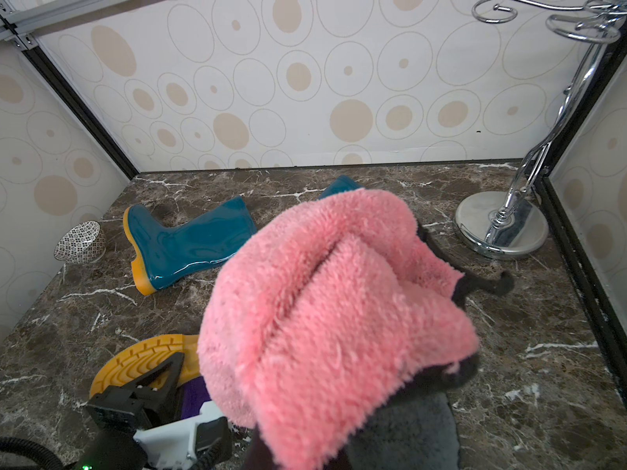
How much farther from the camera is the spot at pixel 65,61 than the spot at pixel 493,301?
19.3 cm

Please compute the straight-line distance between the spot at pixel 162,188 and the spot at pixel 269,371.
87.9 cm

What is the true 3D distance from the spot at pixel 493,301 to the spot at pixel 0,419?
89.6 cm

